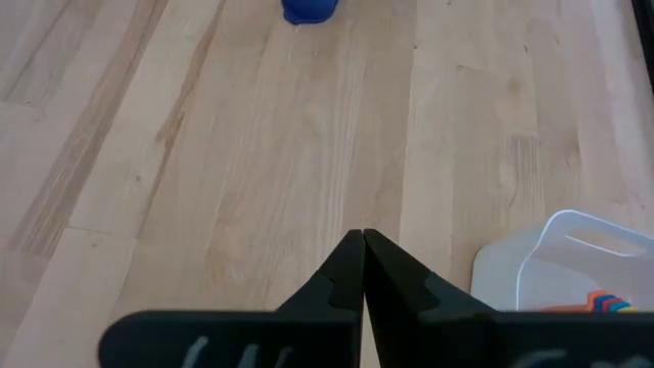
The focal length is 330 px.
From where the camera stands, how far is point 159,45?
10.83 inches

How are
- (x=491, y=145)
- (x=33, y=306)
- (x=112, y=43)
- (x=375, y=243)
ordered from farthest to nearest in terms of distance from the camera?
(x=491, y=145), (x=112, y=43), (x=33, y=306), (x=375, y=243)

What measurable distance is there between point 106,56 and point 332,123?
0.189 m

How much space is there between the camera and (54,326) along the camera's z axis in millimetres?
199

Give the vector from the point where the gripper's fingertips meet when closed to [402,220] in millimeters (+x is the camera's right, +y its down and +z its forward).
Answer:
(50, 9, 160)

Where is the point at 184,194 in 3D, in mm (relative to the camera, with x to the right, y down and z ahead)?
(-104, 6, 241)

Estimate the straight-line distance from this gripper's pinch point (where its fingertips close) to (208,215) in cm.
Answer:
16.2

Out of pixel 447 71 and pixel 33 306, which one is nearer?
pixel 33 306

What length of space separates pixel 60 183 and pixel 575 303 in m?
0.406

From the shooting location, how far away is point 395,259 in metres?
0.081

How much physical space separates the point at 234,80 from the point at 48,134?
0.458 feet

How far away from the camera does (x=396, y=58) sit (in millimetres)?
322

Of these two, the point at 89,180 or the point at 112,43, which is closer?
the point at 89,180

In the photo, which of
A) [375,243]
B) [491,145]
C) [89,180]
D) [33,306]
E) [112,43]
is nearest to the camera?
[375,243]

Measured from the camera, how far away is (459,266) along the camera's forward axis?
0.266 m

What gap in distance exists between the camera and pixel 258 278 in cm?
23.2

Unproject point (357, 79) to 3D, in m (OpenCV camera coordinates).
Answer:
(0.027, -0.099, 0.305)

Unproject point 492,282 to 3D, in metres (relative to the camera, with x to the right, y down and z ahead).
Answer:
(0.117, 0.068, 0.233)

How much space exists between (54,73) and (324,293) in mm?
299

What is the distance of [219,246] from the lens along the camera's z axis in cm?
23.4

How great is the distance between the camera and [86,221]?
22.2 centimetres

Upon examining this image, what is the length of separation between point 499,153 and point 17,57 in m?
0.406

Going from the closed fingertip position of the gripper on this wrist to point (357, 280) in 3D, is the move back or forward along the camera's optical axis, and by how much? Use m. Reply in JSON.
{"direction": "back", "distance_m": 0.039}

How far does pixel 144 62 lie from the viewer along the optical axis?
0.267 metres

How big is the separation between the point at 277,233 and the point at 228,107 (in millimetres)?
111

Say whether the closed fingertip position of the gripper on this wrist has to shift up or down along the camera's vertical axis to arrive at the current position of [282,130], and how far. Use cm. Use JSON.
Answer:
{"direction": "up", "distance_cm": 6.5}

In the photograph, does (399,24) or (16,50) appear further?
(399,24)
